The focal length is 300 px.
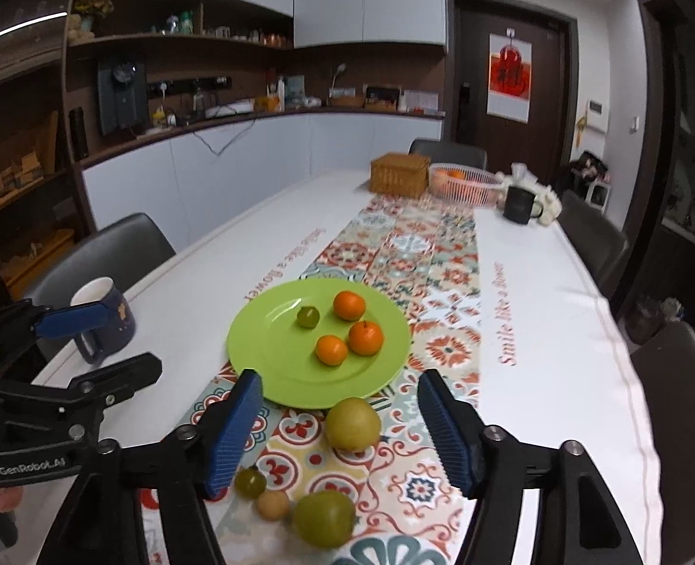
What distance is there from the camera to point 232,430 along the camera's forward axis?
83mm

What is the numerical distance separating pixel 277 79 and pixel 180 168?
1.49 metres

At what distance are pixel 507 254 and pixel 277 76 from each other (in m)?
2.26

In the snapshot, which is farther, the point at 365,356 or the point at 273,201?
the point at 273,201

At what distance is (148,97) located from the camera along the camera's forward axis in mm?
1036

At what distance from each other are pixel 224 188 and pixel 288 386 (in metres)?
1.24

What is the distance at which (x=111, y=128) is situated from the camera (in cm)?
87.3

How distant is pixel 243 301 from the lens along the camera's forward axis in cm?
42.9

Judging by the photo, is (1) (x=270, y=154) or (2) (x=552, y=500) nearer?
(2) (x=552, y=500)

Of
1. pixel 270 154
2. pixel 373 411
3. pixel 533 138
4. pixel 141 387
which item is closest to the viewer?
pixel 141 387

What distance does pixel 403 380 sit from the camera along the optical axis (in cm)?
31.4

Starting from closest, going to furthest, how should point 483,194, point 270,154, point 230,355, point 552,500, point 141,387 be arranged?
1. point 552,500
2. point 141,387
3. point 230,355
4. point 483,194
5. point 270,154

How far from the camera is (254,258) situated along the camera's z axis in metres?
0.54

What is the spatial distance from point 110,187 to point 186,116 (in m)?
0.76

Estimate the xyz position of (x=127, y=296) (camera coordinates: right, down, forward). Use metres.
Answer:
(-0.397, 0.021, 0.429)

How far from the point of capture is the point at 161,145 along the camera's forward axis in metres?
0.87

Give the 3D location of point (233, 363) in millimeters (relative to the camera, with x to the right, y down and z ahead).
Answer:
(-125, 89, 300)

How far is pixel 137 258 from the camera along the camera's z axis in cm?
50.6

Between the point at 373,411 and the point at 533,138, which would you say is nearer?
the point at 373,411

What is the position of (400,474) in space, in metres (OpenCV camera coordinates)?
(0.048, 0.171, 0.221)

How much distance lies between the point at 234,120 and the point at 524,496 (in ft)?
5.16

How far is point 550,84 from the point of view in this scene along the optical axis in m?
1.45

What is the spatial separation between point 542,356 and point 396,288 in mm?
246
